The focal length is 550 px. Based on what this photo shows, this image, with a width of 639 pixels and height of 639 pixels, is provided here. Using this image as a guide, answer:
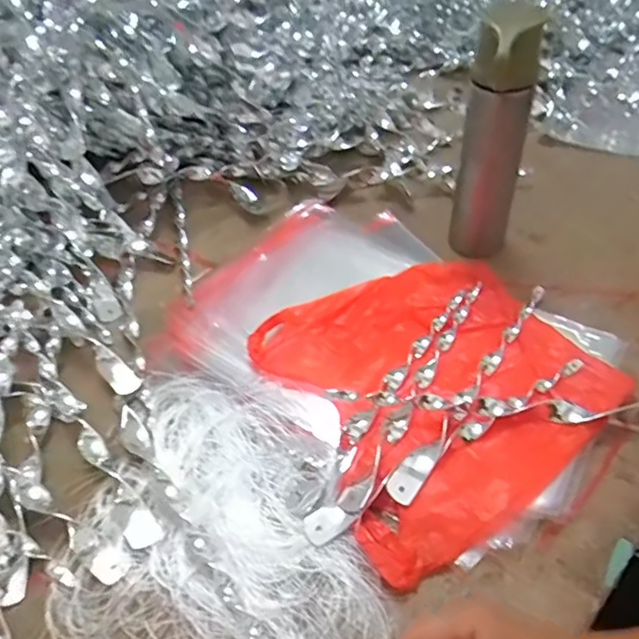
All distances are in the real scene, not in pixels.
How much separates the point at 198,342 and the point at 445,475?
0.287m

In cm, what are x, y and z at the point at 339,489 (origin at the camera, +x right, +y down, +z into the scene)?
(1.7, 13.9, 44.2)

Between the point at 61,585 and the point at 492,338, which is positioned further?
the point at 492,338

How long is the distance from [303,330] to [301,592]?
260mm

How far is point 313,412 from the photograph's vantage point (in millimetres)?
505

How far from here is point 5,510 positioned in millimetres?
445

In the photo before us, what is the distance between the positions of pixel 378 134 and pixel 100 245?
415mm

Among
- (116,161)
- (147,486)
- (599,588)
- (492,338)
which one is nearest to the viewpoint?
(599,588)

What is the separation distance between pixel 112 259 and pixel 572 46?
2.716 ft

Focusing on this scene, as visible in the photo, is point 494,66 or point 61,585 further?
point 494,66

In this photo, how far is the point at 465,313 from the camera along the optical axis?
567 mm

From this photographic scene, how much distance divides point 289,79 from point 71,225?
1.238 ft

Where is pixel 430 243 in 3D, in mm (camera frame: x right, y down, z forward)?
(148, -100, 733)

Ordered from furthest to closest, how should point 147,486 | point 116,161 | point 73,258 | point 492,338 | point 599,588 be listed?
point 116,161
point 73,258
point 492,338
point 147,486
point 599,588

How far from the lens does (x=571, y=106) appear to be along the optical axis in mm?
911

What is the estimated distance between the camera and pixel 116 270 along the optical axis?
0.673 m

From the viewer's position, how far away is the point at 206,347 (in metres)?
0.574

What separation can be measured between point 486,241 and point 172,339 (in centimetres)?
36.5

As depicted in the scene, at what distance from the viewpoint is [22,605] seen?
16.18 inches

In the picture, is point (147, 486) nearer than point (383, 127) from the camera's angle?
Yes

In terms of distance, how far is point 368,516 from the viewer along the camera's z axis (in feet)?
1.410

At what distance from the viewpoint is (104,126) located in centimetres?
73.9

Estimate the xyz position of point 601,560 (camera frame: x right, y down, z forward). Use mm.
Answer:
(212, 181, 394)
